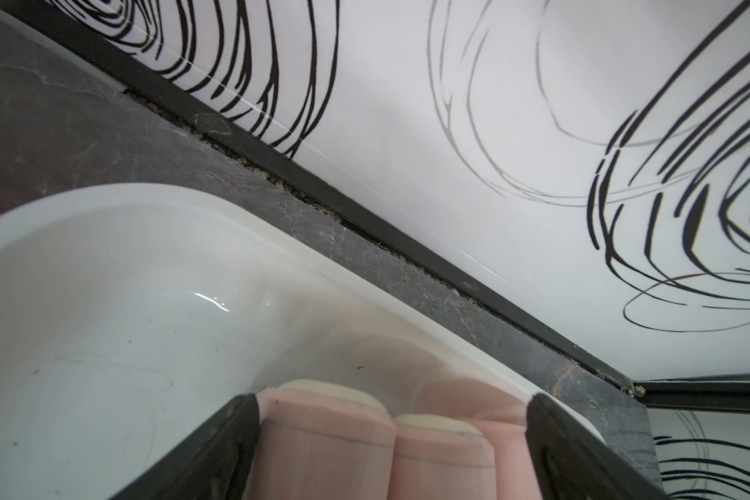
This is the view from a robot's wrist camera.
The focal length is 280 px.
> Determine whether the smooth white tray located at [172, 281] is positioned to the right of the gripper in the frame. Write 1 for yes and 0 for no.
0
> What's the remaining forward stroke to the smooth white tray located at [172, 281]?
The fingertips would draw even with the smooth white tray located at [172, 281] after a forward move of 55 mm.
